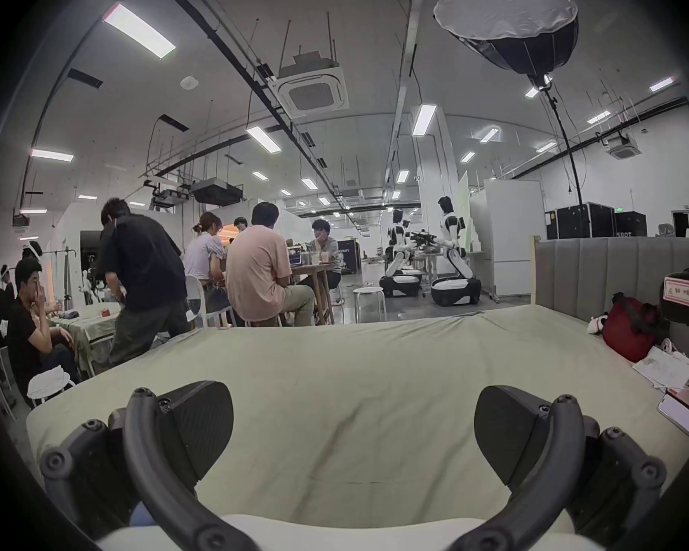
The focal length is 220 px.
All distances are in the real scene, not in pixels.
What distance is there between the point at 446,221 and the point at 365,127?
15.792ft

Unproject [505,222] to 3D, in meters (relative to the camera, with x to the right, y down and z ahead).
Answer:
(2.252, -0.765, 2.524)

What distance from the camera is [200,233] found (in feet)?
5.313

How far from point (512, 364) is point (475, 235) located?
337.7cm

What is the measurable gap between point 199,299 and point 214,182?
559.1cm

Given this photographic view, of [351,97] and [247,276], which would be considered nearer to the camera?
[247,276]

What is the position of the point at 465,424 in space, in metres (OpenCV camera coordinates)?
(0.225, 0.281, 0.310)

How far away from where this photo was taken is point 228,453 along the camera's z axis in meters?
0.276

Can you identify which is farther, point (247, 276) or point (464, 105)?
point (464, 105)

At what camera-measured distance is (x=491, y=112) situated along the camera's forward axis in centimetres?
434.8

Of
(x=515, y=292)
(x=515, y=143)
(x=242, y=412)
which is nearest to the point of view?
(x=242, y=412)

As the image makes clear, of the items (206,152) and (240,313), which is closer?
(240,313)

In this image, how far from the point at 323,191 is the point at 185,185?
16.128 feet

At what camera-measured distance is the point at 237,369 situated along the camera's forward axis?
0.629 meters

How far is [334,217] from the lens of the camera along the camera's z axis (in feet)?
26.444

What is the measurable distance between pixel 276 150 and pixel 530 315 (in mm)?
5253

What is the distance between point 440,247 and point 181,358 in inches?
135.69

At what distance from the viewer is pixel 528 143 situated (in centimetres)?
477.3

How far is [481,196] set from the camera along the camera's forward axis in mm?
2857

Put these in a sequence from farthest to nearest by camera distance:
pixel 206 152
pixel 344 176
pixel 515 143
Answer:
pixel 344 176
pixel 515 143
pixel 206 152

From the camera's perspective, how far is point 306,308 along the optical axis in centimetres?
174.6

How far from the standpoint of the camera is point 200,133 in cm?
447.6

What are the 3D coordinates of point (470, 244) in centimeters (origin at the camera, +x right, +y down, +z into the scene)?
(201.3, -51.2, 316.2)
